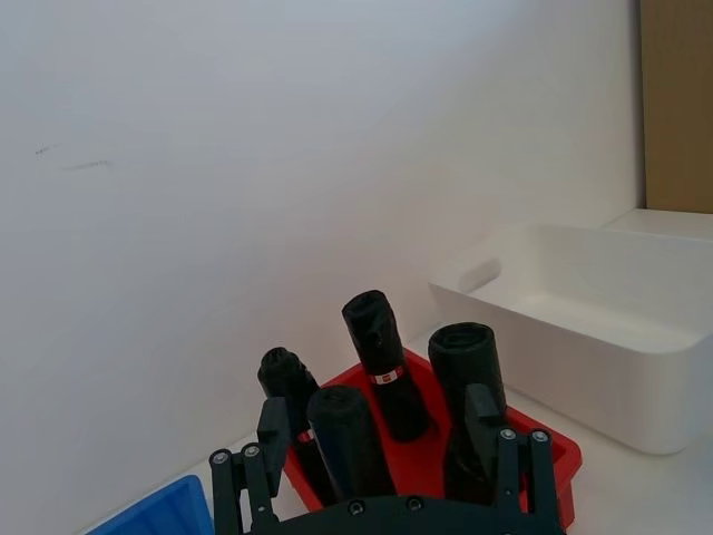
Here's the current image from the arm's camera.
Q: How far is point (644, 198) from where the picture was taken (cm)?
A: About 83.6 centimetres.
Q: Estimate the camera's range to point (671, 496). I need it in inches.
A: Close to 12.9 inches.
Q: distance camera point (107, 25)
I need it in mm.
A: About 404 millimetres.
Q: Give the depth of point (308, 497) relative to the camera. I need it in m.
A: I'd estimate 0.339 metres.
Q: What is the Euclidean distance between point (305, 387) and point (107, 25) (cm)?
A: Around 37.7 centimetres, point to point.
